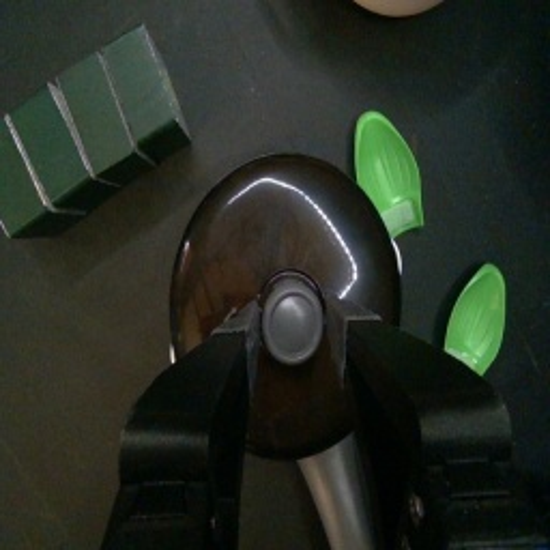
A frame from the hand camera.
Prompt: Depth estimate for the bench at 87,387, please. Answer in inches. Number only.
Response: 8.7

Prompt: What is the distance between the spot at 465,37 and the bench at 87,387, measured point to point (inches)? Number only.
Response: 12.0

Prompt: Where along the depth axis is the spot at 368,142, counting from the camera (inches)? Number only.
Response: 8.5

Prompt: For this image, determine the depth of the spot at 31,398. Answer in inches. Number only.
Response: 8.6

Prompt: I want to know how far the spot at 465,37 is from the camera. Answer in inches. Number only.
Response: 8.8

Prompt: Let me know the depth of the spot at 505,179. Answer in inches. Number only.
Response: 8.9

